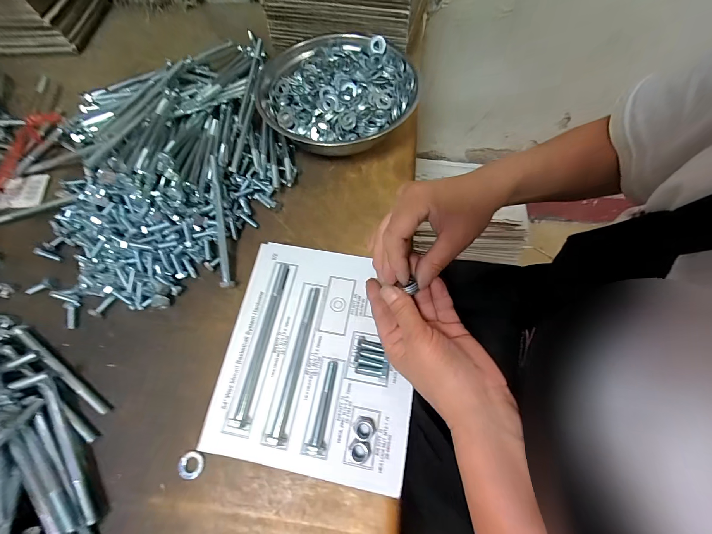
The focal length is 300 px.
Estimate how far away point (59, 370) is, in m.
0.322
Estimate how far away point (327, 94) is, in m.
0.409
